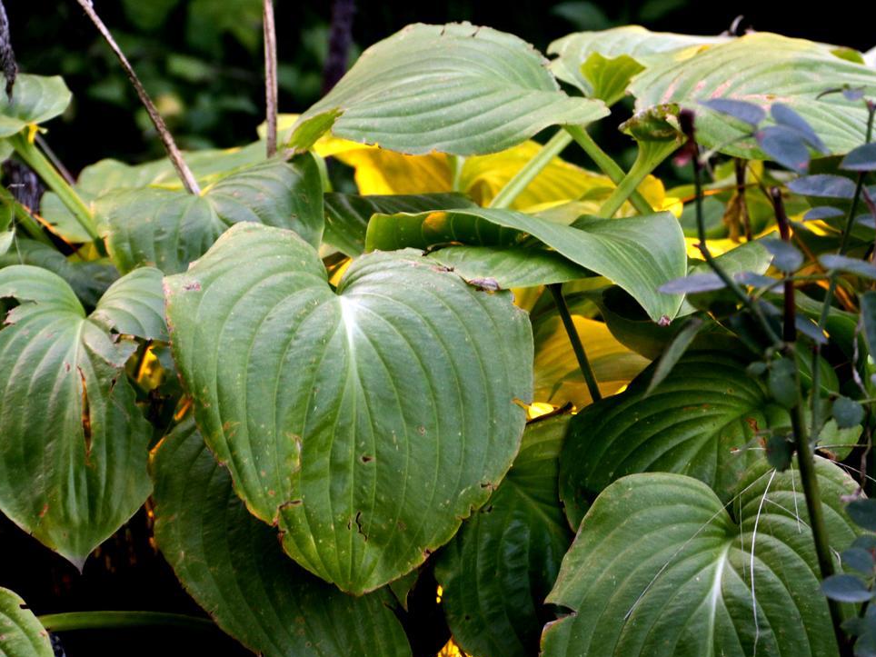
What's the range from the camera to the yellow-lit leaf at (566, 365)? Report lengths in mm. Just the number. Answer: 1280
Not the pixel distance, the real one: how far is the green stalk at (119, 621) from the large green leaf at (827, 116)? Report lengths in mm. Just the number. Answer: 659
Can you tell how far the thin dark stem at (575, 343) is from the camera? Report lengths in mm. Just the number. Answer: 1180
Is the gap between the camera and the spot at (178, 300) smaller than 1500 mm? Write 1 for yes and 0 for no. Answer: 1
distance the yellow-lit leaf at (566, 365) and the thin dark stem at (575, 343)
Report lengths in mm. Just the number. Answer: 102
